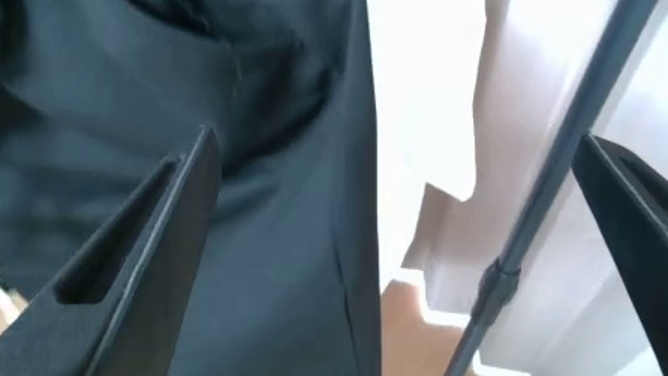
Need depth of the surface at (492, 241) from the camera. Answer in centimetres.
approximately 101.4 cm
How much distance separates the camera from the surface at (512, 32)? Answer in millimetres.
approximately 707 mm
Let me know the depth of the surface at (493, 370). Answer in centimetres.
approximately 121.8 cm
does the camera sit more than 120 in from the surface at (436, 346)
no
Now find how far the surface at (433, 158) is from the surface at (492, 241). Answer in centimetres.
approximately 47.0 cm
